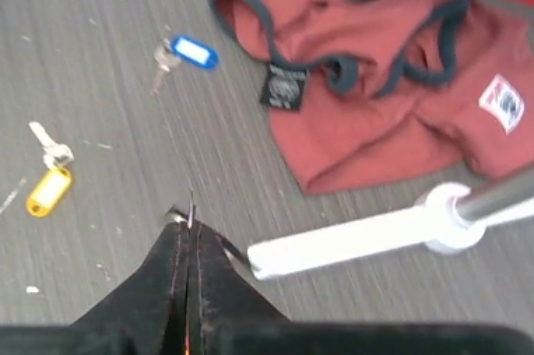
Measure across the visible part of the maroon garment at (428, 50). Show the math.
Actual size ≈ 24.6 cm
Edges: (266, 65), (529, 42)
Apparent size = √((529 - 266)² + (65 - 42)²) = 264 px
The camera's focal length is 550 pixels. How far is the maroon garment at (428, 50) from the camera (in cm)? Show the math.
Depth = focal length · actual size / apparent size = 550 · 24.6 / 264 = 51.2 cm
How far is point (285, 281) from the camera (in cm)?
46.8
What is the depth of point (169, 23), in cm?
54.2
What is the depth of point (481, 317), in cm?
47.2
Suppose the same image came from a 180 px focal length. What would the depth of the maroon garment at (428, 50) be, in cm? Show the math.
Depth = focal length · actual size / apparent size = 180 · 24.6 / 264 = 16.8 cm
